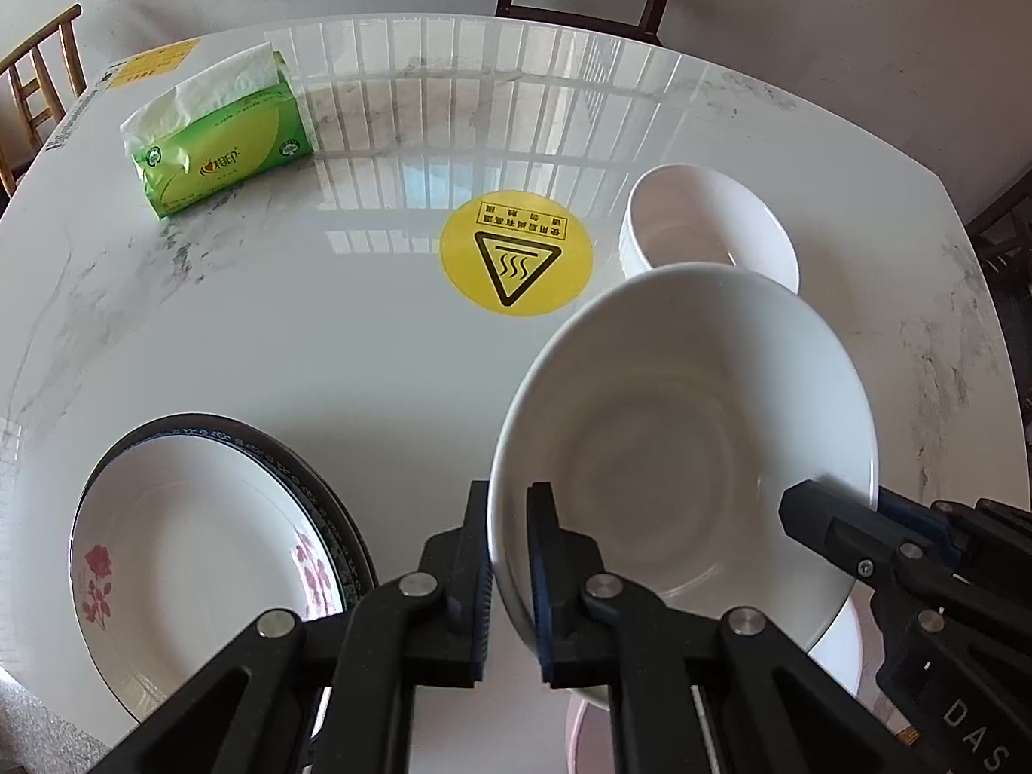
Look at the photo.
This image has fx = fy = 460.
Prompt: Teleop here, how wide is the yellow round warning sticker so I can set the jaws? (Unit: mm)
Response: approx. 99 millimeters

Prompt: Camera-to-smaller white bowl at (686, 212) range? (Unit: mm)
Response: approx. 275 millimeters

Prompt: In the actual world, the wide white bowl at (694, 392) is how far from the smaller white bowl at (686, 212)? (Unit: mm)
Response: approx. 179 millimeters

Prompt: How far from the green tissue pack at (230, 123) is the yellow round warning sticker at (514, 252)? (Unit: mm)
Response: approx. 222 millimeters

